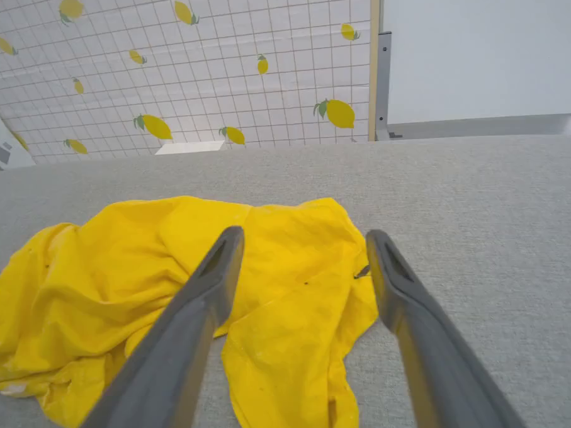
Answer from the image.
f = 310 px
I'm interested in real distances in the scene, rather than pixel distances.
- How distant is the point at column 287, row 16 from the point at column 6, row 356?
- 818 mm
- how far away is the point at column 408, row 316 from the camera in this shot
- 73 mm
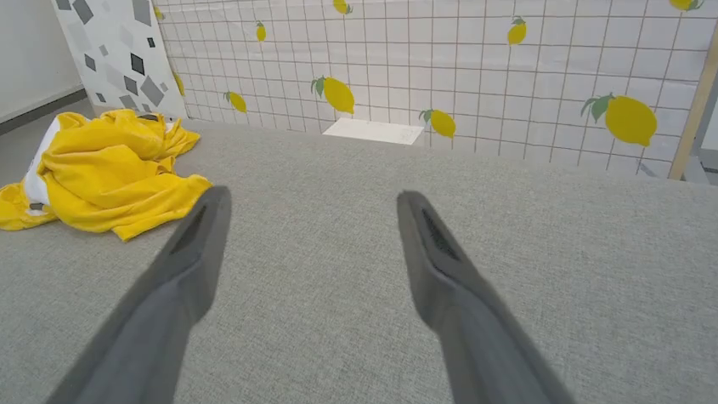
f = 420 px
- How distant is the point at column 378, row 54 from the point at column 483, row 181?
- 617 mm
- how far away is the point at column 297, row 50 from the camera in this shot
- 980 mm
